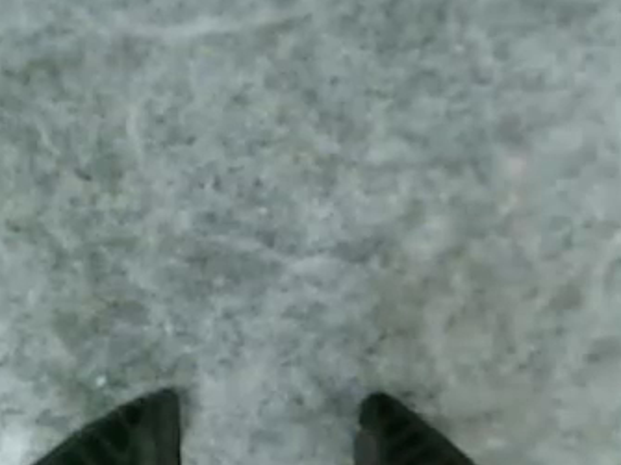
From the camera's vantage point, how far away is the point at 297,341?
0.159 metres

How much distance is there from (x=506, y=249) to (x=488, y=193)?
1.1 cm

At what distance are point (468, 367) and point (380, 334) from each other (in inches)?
0.71

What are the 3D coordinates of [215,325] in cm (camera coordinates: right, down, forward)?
(-1.8, 1.8, 15.8)

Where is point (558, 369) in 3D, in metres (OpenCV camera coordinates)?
(0.047, 0.026, 0.162)

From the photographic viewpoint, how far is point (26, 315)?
0.155 meters

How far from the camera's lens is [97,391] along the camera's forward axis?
0.159 meters

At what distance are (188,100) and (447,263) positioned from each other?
56mm

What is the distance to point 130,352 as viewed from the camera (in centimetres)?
15.8

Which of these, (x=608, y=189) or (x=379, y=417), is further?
(x=608, y=189)

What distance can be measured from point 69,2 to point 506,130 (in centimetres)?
7.9

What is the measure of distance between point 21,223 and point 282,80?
0.054 metres

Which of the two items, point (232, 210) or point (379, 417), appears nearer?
point (379, 417)

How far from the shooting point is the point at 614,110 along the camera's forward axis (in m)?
0.153

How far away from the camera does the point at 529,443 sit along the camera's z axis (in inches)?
6.51

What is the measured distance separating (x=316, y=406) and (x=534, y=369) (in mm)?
42

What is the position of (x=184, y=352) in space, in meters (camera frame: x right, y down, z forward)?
(-0.024, 0.023, 0.159)

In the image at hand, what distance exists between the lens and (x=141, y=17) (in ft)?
0.472

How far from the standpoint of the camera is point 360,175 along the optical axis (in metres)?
0.152

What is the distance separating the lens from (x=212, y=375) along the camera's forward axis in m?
0.160
